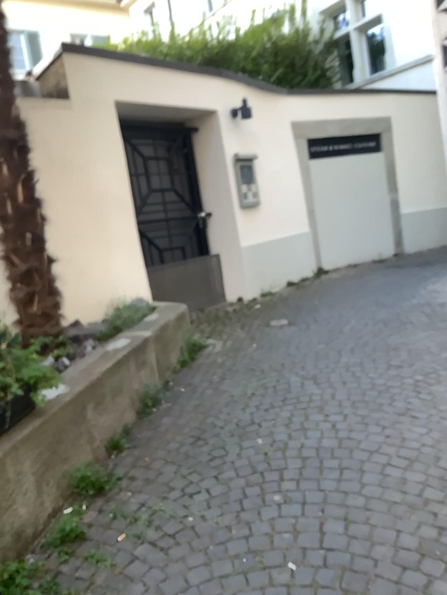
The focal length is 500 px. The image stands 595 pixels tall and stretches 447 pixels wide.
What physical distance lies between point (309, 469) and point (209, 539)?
0.57 m

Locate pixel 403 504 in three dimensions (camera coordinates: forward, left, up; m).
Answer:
(1.91, -0.68, -0.81)

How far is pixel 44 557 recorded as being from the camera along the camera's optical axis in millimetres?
1861

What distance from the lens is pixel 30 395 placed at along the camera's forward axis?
212 centimetres

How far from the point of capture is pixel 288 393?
3.08 m

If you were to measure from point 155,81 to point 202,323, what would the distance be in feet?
7.75

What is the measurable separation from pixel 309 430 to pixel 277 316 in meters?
2.39

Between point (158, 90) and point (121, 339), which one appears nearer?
point (121, 339)

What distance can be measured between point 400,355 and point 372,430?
110 centimetres

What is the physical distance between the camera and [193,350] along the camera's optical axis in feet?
12.9

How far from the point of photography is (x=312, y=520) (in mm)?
1868

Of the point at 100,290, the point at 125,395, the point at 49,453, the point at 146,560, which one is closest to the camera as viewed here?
the point at 146,560

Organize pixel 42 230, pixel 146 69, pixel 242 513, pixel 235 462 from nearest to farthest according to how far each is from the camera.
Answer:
1. pixel 242 513
2. pixel 235 462
3. pixel 42 230
4. pixel 146 69

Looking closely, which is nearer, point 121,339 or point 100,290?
point 121,339

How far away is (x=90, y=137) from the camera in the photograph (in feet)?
14.0

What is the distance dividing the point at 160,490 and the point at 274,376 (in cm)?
137

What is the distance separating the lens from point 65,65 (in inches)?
165

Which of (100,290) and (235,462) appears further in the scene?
(100,290)

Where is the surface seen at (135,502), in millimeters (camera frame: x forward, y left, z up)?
(2143, 372, -899)

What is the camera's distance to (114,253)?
4.42 m

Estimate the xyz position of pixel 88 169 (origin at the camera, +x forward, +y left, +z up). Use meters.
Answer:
(4.25, 1.13, 1.03)

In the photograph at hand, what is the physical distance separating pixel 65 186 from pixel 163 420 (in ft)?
7.26

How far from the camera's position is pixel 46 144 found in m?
4.00
